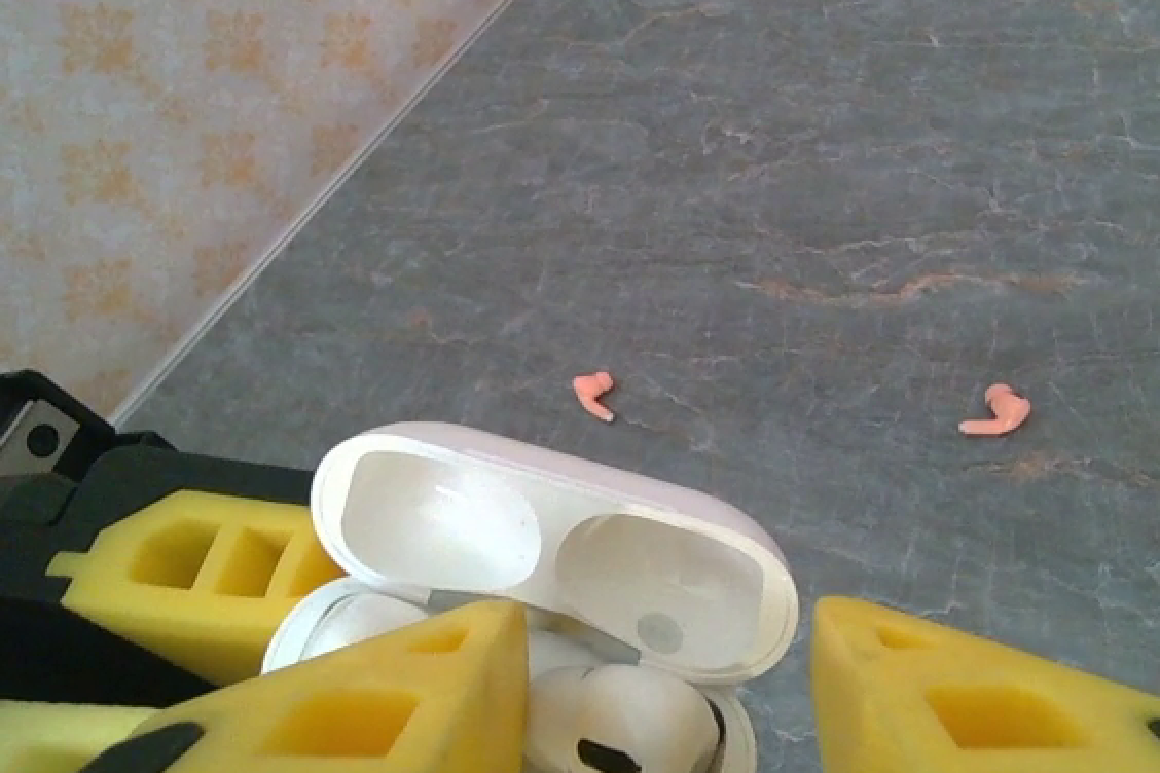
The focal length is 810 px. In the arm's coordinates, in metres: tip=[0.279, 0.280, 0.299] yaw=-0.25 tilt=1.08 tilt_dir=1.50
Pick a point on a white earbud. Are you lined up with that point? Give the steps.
White earbud: at (628, 730)
Going straight down, the gripper lands at: (677, 640)
Offset right in the picture ≈ -0.005 m
Offset up in the picture ≈ -0.010 m
Picture right, in the arm's axes = (cos(yaw), sin(yaw)) = (cos(-0.25), sin(-0.25)) = (0.969, -0.247)
Picture up, in the arm's axes = (-sin(yaw), cos(yaw)) = (0.247, 0.969)
Move = offset right × picture right + offset up × picture up = -0.005 × (0.969, -0.247) + (-0.010) × (0.247, 0.969) = (-0.007, -0.008) m
Target = tip + move = (0.279, 0.280) + (-0.007, -0.008) = (0.272, 0.272) m
Length of the move = √((-0.007)² + (-0.008)²) = 0.011 m
Lined up (within 0.02 m)? 0.011 < 0.02, so yes
